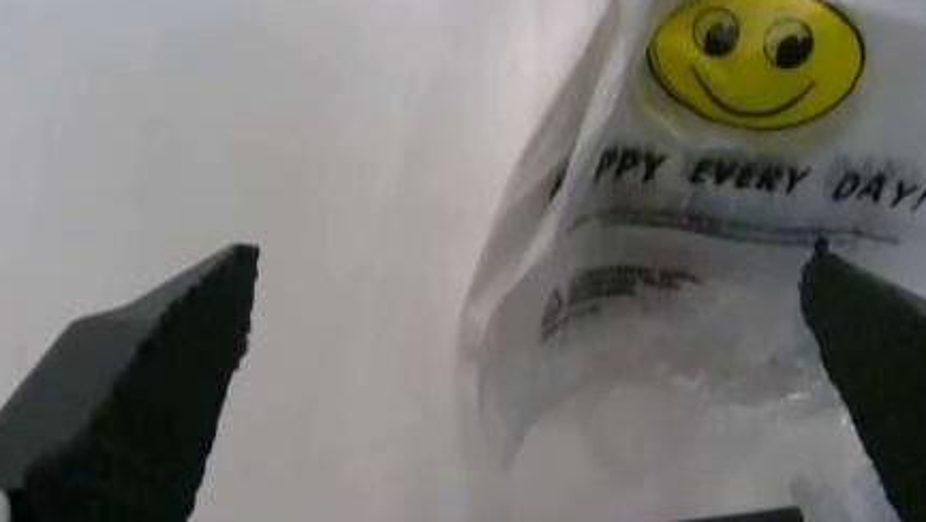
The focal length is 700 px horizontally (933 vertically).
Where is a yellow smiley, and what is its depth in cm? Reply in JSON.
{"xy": [755, 56], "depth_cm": 36.7}
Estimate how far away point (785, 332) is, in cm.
44.0
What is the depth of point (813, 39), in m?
0.361
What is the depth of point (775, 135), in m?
0.383
